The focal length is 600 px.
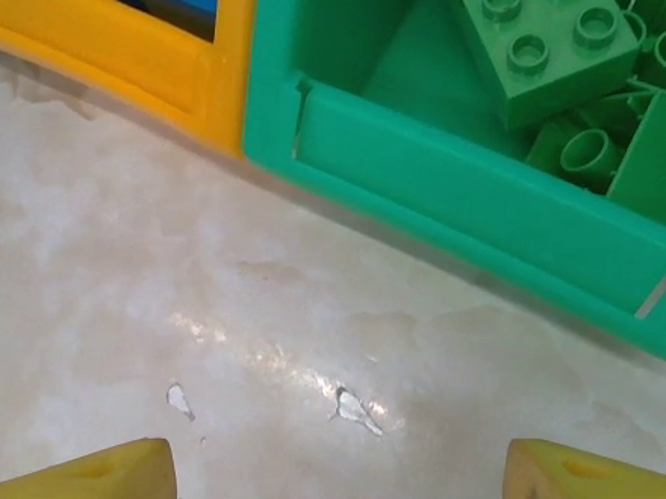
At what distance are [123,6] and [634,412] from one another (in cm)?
17.5

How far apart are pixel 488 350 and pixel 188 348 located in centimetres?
8.8

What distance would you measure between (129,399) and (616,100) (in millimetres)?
160

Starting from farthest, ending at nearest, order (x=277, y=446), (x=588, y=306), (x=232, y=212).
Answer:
(x=232, y=212), (x=277, y=446), (x=588, y=306)

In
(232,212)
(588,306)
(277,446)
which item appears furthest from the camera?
(232,212)

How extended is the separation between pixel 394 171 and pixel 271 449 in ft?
0.281

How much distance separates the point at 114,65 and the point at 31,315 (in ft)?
0.281

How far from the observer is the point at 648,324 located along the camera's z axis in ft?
0.421

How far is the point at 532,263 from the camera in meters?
0.136

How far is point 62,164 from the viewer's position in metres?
0.208

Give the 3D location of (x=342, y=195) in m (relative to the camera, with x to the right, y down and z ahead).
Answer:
(0.002, -0.013, 0.150)

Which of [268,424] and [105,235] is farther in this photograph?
[105,235]

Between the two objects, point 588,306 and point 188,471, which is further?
point 188,471

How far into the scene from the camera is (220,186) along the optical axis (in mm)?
194

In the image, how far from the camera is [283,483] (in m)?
0.165

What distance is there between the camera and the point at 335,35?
0.152 m

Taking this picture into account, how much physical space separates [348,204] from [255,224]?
4.7 centimetres

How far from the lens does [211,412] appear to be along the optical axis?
0.174m

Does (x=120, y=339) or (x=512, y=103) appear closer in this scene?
(x=512, y=103)

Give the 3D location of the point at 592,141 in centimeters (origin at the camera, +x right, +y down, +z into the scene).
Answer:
(6.8, -2.8, 15.4)

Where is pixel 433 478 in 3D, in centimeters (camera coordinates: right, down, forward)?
(2.7, 6.1, 15.8)

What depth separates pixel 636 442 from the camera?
0.152m

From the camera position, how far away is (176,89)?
0.162 meters
